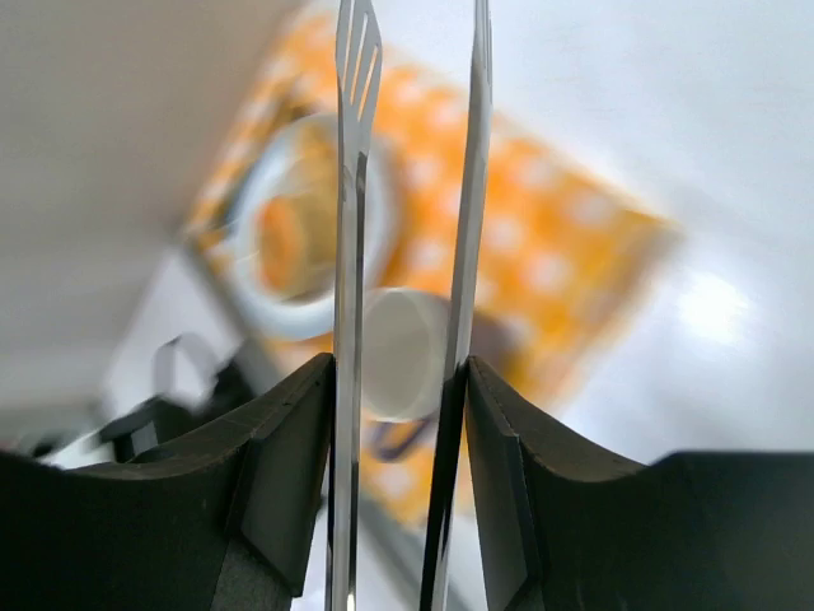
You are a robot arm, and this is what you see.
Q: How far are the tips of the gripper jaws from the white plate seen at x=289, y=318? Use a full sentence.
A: The gap between the jaw tips and the white plate seen at x=289, y=318 is about 328 mm.
